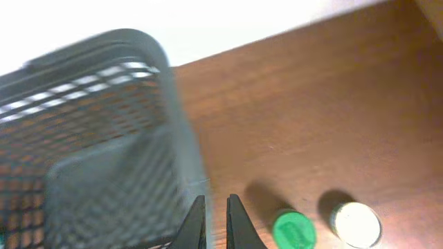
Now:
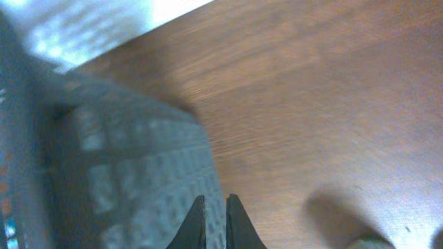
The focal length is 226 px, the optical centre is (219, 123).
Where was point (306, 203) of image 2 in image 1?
[246, 190]
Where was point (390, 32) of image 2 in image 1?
[284, 87]
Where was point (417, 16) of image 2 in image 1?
[296, 80]
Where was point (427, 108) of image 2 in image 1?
[306, 127]
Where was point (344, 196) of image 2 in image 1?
[268, 183]
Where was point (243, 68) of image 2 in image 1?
[204, 105]
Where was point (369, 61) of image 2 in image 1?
[276, 102]
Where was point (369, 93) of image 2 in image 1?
[277, 119]
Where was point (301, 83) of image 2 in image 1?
[239, 113]
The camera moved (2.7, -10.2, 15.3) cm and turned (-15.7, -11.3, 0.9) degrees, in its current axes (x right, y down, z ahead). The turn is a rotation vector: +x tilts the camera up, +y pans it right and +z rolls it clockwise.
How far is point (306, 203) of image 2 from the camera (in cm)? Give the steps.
Match in image 1: (246, 190)
Lens distortion: small
Corrected for the turn = (246, 190) rotated by (15.7, 11.3, -0.9) degrees = (292, 127)
Parallax in y = 127 − 203 = -76 px
Pixels from centre = 127 − 123 = 4 px
Depth = (focal length × move down − pixels from centre × move ahead) ÷ parallax = (226 × (-10.2) − 4 × 15.3) ÷ (-76) = (-2305.2 − 61.2) ÷ (-76) = -2366.4 ÷ (-76) = 31.1 cm
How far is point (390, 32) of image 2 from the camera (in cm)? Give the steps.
Match in image 1: (284, 87)
Lens distortion: small
Corrected for the turn = (284, 87) rotated by (15.7, 11.3, -0.9) degrees = (344, 11)
Parallax in x = 344 − 390 = -46 px
Pixels from centre = 344 − 219 = 125 px
Depth = (focal length × move right − pixels from centre × move ahead) ÷ parallax = (226 × 2.7 − 125 × 15.3) ÷ (-46) = (610.2 − 1912.5) ÷ (-46) = -1302.3 ÷ (-46) = 28.3 cm
